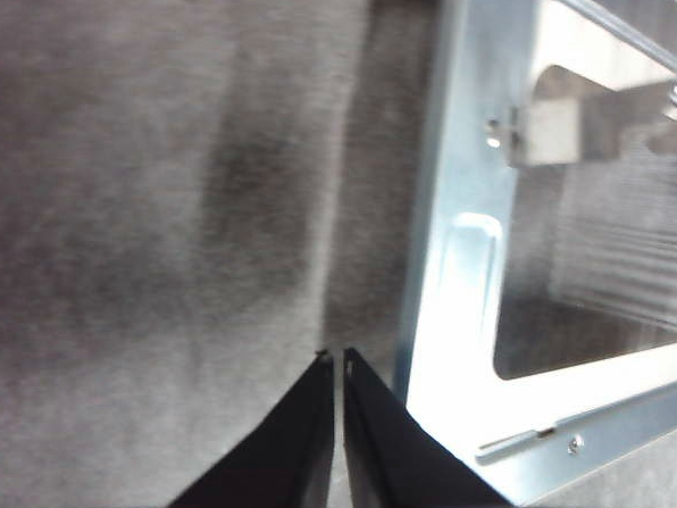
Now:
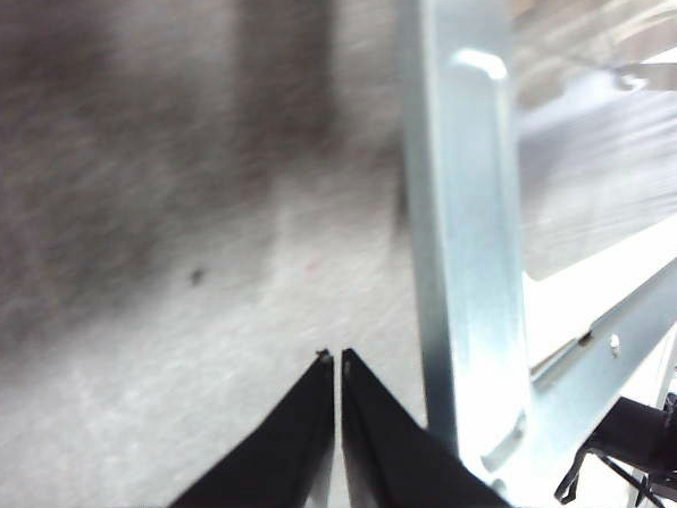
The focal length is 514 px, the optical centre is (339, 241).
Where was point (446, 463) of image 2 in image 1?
on the gripper
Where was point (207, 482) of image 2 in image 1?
on the gripper
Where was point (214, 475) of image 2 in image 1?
on the gripper
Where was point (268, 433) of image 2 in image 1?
on the gripper
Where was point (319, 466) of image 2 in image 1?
on the gripper
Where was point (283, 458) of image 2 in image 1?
on the gripper
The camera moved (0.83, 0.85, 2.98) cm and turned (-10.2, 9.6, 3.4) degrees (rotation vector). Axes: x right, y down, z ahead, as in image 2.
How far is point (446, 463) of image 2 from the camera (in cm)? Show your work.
In image 1: it moves with the camera, so can't triangulate
Depth ≈ 7.4 cm
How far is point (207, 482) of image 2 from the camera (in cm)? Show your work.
In image 1: it moves with the camera, so can't triangulate
Depth ≈ 7.1 cm
